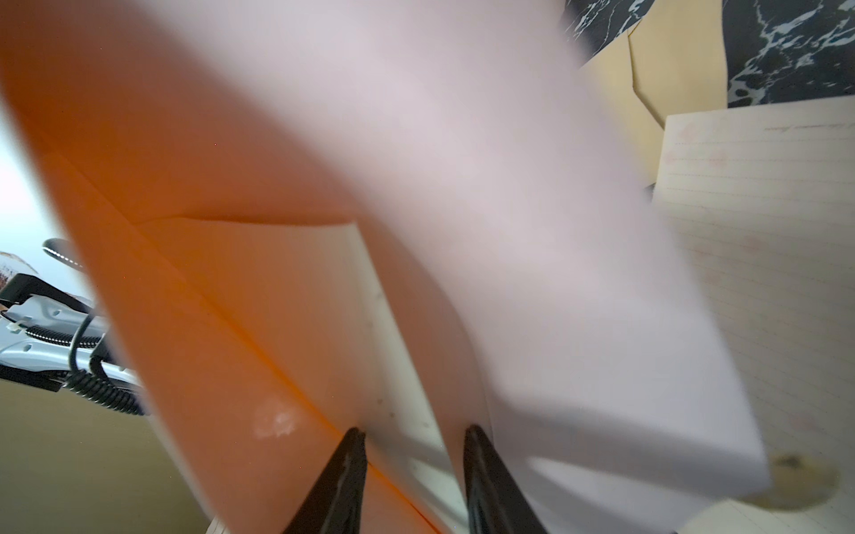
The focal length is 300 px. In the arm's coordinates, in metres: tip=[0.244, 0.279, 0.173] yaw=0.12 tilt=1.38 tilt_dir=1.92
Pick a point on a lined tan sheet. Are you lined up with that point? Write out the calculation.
Lined tan sheet: at (755, 186)
Going straight down, the gripper lands at: (642, 515)
Error right in the image ≈ 0.130 m
Error up in the image ≈ 0.102 m
Image right, in the arm's axes = (cos(yaw), sin(yaw)) = (cos(0.12), sin(0.12)) = (0.993, 0.120)
Image up, in the arm's axes = (-sin(yaw), cos(yaw)) = (-0.120, 0.993)
Move = error right · image right + error up · image up = 0.130 · (0.993, 0.120) + 0.102 · (-0.120, 0.993) = (0.117, 0.117) m
New position = tip + move = (0.244, 0.279) + (0.117, 0.117) = (0.361, 0.396) m
Length of the move = √(0.117² + 0.117²) = 0.165 m
Lined up (within 0.02 m)? 0.165 ≥ 0.02, so no
